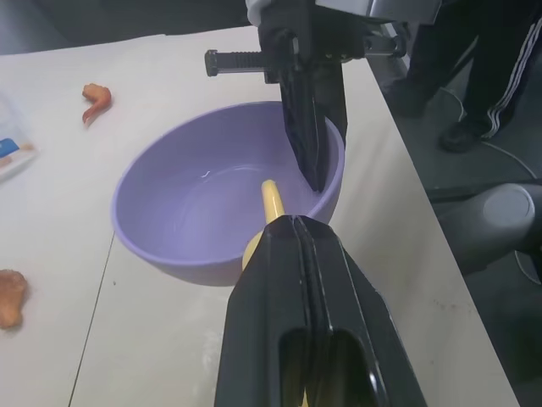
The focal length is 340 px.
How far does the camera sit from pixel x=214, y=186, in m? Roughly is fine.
Relative to the camera, pixel x=214, y=186 sits at a depth of 0.23m.
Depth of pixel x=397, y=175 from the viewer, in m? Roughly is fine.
Pixel x=397, y=175 is at a depth of 0.40m.
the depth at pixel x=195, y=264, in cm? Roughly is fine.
The z-distance from the camera to pixel x=195, y=264 is 14cm.
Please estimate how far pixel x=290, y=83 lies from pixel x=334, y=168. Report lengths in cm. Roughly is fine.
Pixel x=290, y=83 and pixel x=334, y=168 sit about 5cm from each other.
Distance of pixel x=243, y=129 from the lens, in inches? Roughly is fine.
Relative to the camera, pixel x=243, y=129 sits at a depth of 9in.
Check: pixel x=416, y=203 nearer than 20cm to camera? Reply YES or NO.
NO
